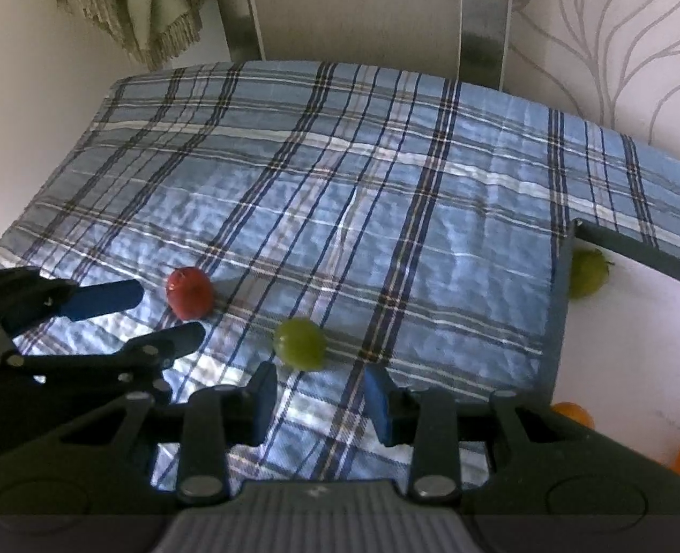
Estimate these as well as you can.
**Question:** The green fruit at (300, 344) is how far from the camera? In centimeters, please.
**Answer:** 19.8 centimeters.

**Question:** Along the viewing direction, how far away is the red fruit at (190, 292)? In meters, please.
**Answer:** 0.220 meters.

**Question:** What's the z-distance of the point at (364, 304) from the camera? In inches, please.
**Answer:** 9.1 inches.

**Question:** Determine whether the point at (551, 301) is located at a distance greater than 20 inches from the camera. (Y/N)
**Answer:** N.

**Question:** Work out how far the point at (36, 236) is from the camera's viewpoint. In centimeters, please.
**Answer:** 30.0 centimeters.

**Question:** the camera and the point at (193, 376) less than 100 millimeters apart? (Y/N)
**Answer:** N.

